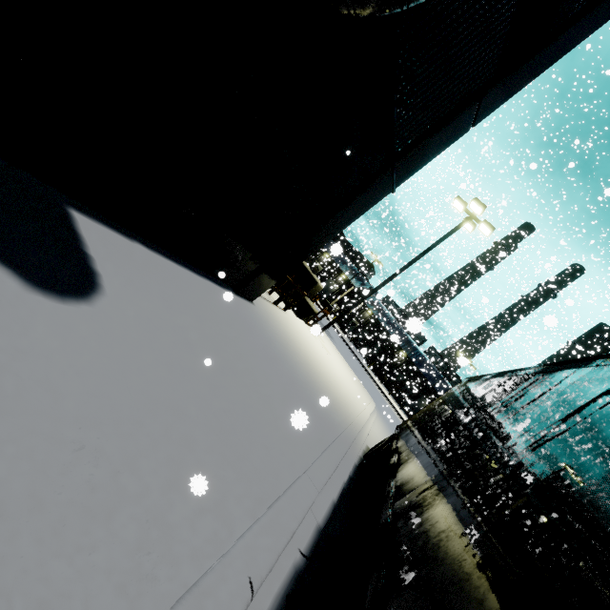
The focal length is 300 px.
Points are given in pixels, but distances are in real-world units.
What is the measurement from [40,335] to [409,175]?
825cm

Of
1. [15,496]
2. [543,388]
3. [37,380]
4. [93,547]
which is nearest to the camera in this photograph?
[15,496]

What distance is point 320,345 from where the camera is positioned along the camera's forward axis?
48.6ft

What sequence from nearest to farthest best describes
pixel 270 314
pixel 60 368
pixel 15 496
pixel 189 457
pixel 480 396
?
pixel 15 496
pixel 60 368
pixel 189 457
pixel 480 396
pixel 270 314

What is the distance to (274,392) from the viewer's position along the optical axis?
17.9ft

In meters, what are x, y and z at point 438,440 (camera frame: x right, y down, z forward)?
(2.00, 2.02, 4.55)

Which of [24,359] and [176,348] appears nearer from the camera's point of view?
[24,359]

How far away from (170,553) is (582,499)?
2.39 meters

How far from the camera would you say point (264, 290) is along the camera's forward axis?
8414 millimetres

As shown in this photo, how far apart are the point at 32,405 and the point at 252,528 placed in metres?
2.03

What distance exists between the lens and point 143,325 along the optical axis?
3.40 m

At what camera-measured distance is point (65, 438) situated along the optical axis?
190cm

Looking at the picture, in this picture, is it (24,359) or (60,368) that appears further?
(60,368)

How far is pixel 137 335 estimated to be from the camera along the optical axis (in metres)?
3.22

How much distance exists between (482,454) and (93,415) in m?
3.34

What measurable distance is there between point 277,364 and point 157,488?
4.59m

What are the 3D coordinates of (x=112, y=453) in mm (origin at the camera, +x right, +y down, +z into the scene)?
(-1328, 1025, 2109)

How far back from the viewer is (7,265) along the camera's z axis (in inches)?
94.2

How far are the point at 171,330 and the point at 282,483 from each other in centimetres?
233

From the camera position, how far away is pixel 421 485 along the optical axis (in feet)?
10.6

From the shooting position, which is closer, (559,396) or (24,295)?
(24,295)

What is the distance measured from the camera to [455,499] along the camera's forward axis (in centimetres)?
239

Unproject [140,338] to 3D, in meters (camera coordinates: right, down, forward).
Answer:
(-1.73, 0.36, 3.21)
